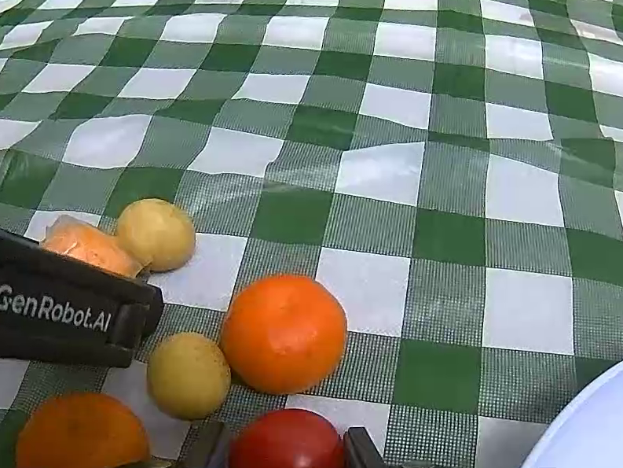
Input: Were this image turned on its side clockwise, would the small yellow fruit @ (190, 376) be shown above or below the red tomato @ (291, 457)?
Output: above
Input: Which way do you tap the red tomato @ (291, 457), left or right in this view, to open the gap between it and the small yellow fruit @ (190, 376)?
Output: right
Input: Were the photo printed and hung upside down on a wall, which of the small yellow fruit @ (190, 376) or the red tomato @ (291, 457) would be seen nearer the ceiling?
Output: the red tomato
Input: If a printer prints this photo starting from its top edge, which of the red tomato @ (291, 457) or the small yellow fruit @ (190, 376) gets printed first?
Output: the small yellow fruit
